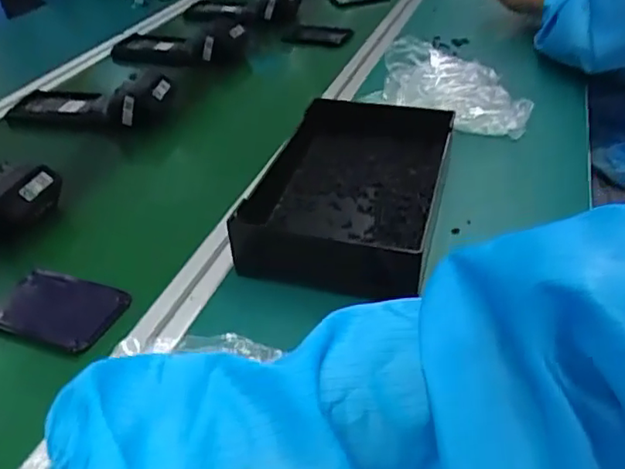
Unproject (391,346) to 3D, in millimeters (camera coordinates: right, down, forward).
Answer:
(38, 54, 293)

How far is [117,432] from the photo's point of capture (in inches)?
9.98

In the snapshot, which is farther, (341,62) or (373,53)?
(341,62)

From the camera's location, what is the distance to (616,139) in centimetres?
86.3

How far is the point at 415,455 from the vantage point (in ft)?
0.958

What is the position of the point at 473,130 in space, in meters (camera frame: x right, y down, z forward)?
(0.187, -0.121, 0.698)

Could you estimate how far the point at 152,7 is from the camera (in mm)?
1257

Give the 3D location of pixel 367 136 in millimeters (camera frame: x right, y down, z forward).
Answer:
(60, -106, 650)

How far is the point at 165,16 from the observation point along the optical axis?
3.679 ft

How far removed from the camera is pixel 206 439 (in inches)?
10.36

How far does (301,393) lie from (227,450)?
1.59 inches

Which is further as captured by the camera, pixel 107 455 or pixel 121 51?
pixel 121 51

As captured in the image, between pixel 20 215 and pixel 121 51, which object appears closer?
pixel 20 215

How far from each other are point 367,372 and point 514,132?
492mm

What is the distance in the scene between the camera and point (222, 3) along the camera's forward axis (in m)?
1.170

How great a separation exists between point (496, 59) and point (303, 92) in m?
0.338

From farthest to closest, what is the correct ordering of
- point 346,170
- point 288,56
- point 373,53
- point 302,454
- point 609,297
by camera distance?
point 288,56 > point 373,53 > point 346,170 > point 302,454 > point 609,297

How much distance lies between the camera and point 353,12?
3.733 feet

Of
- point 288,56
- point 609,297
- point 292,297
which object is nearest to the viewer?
point 609,297

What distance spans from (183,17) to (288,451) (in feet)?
3.398

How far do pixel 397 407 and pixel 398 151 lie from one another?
40.3 centimetres

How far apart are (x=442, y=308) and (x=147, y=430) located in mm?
149

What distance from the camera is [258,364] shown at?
0.900ft
